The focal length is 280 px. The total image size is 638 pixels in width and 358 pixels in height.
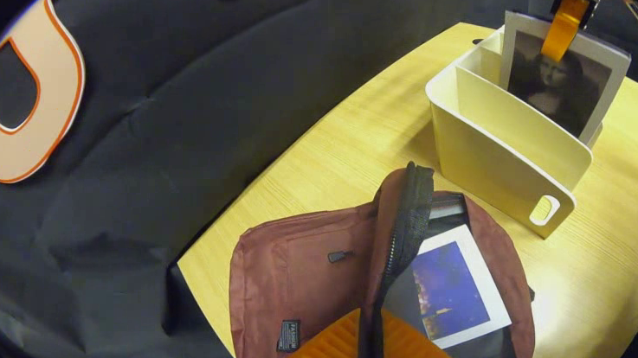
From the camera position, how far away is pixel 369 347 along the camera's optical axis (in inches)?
3.69

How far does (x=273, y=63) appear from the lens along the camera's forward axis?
1.381ft

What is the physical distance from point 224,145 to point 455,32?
2.720ft

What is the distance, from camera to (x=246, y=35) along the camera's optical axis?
0.350m

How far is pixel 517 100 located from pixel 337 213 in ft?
1.008

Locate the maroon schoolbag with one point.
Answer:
(302, 278)

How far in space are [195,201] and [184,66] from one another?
28.3 cm

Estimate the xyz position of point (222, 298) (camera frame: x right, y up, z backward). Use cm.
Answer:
(-19.7, -25.6, -47.1)

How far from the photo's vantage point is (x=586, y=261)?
0.252 m

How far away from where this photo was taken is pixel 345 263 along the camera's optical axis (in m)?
0.337

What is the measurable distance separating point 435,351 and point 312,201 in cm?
44.1

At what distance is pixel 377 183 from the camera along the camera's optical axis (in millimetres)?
488

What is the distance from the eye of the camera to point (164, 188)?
0.417 meters

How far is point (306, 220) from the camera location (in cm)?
37.7

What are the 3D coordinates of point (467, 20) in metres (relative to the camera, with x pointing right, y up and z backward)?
(0.496, 0.684, -0.746)

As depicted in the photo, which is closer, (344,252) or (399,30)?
(344,252)

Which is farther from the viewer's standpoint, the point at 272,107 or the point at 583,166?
the point at 272,107

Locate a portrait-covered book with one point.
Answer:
(570, 83)

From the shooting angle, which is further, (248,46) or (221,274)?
(221,274)

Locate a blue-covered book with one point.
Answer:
(449, 290)
